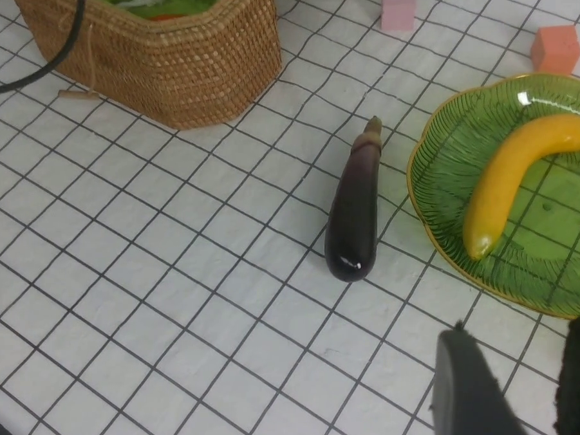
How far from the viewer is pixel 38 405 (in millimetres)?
462

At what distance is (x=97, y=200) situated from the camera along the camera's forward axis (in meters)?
0.571

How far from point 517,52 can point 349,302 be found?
34.9 centimetres

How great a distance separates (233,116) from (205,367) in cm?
26.7

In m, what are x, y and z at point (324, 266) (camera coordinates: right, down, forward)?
(0.030, 0.043, 0.511)

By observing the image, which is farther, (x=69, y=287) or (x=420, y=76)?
(x=420, y=76)

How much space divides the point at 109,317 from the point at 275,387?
0.158 metres

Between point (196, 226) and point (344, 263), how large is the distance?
0.495ft

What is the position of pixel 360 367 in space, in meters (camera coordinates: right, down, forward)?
(0.055, 0.119, 0.459)

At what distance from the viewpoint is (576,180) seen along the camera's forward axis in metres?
0.540

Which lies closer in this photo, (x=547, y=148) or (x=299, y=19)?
(x=547, y=148)

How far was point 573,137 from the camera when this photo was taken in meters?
0.516

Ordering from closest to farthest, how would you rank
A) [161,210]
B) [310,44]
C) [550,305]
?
1. [550,305]
2. [161,210]
3. [310,44]

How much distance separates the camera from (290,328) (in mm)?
481

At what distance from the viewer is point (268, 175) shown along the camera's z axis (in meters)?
0.571

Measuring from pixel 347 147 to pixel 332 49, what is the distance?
14.3 cm

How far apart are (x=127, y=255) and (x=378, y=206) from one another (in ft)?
0.771

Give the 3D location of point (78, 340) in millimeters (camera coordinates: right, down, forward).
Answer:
(-178, 104, 491)

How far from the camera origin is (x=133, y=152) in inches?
23.69

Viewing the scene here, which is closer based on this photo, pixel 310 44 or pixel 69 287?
pixel 69 287

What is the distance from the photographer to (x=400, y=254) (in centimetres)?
51.0

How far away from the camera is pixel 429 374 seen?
0.451 metres

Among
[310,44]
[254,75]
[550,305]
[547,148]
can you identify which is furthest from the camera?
[310,44]
